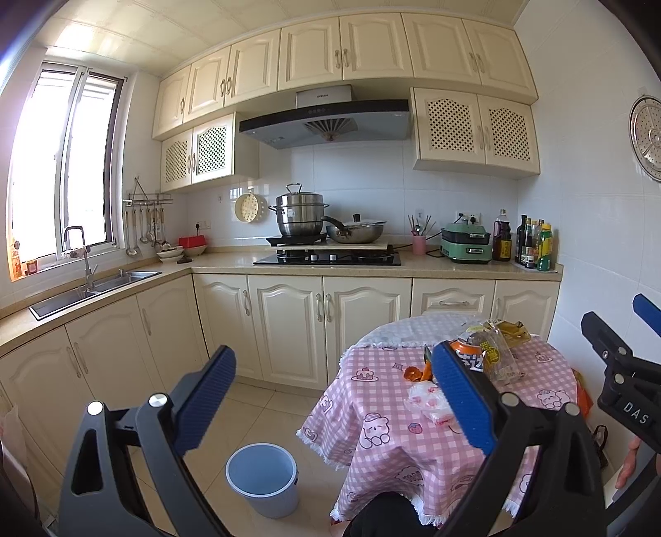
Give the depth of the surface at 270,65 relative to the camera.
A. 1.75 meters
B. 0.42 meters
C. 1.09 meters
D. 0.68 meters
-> C
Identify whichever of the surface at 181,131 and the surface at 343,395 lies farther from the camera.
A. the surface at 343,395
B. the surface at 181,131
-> B
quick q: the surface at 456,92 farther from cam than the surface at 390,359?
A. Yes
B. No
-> A
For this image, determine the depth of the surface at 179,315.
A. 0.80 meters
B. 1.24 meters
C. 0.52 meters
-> B
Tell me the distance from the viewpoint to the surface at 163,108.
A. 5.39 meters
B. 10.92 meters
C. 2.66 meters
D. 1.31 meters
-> D
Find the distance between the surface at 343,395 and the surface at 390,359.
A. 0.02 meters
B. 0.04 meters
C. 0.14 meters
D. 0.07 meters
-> C
